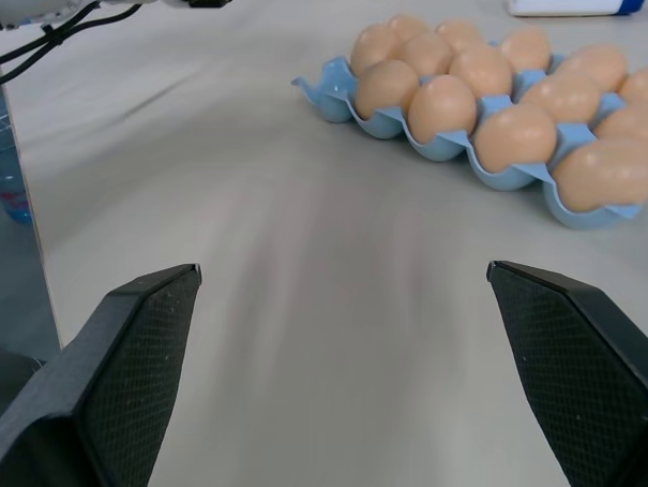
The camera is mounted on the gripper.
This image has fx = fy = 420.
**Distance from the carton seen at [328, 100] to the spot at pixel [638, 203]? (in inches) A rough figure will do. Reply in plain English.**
A string stretched from the spot at pixel [638, 203] to the carton seen at [328, 100] would measure 8 in.

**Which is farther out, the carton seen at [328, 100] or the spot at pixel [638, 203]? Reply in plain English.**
Between the carton seen at [328, 100] and the spot at pixel [638, 203], the greater distance from the camera belongs to the carton seen at [328, 100].

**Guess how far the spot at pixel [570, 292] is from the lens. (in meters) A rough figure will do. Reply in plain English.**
Along the camera's viewing axis, the spot at pixel [570, 292] is 0.07 m out.

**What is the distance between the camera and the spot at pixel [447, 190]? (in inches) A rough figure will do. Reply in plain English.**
The distance between the lens and the spot at pixel [447, 190] is 10 in.

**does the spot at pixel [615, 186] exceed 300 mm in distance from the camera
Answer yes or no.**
No

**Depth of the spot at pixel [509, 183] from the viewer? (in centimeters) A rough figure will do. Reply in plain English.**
The distance between the lens and the spot at pixel [509, 183] is 24 cm.

